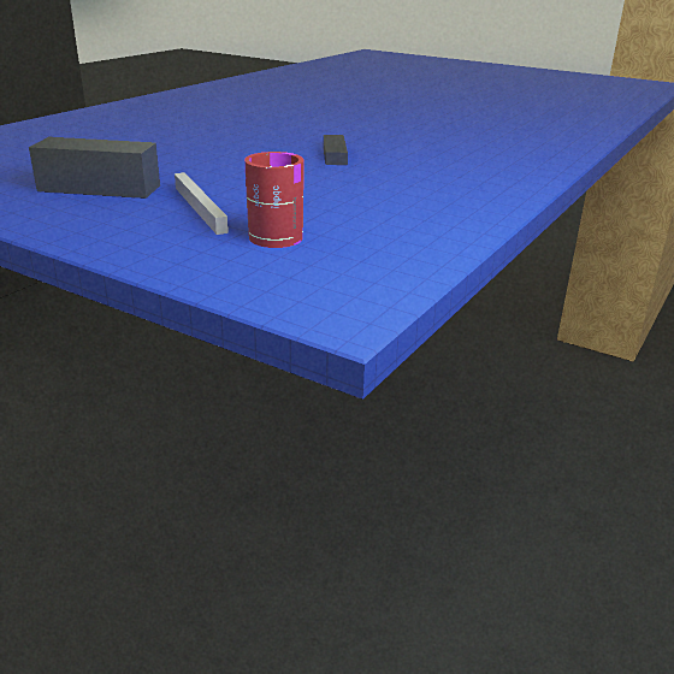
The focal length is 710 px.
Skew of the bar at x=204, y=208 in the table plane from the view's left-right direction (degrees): 64
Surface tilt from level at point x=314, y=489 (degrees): 0
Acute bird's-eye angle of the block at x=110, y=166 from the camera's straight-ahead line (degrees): 84
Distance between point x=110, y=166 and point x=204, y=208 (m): 0.120
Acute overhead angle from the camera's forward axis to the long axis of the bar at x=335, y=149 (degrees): 4
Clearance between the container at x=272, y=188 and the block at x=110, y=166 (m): 0.142
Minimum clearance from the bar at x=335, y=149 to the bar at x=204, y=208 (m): 0.171
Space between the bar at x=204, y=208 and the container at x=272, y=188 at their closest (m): 0.020
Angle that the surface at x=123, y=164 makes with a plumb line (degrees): 0
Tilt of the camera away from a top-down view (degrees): 61
